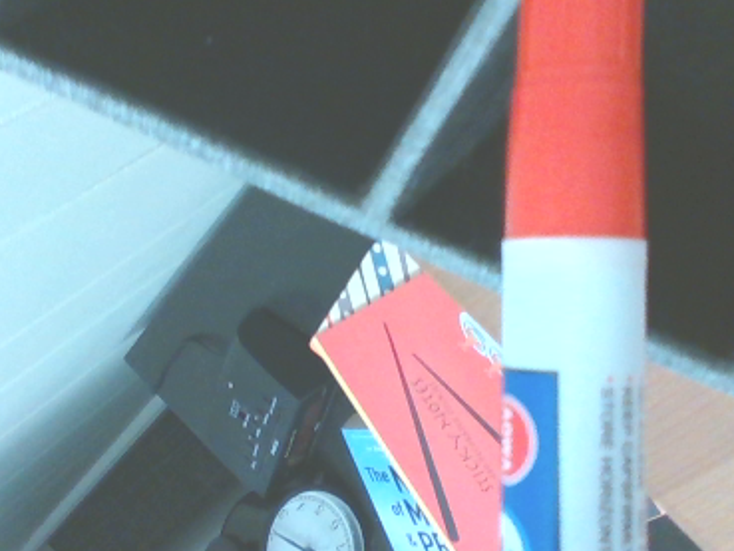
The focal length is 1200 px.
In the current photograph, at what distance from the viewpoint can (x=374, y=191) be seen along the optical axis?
0.643ft

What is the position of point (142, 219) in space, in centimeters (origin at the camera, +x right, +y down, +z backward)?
(-11.2, -2.8, -59.7)

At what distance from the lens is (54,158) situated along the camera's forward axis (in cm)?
41.1

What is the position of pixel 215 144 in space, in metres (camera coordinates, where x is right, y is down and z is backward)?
(-0.025, -0.021, -0.194)

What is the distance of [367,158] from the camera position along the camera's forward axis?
0.208m

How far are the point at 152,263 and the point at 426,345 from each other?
0.175 m

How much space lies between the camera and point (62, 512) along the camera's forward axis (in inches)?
71.34

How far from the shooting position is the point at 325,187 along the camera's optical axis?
0.197m

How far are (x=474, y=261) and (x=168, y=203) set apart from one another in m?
0.428

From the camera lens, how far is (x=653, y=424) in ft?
1.047

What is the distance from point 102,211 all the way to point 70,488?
3.678 feet

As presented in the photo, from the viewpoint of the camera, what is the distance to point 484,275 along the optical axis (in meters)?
0.204

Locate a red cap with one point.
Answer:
[577,104]

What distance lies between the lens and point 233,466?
842mm

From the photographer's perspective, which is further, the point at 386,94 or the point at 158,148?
the point at 158,148

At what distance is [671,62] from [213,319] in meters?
0.591

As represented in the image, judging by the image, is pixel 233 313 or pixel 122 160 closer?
pixel 122 160

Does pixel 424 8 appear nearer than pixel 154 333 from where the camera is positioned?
Yes
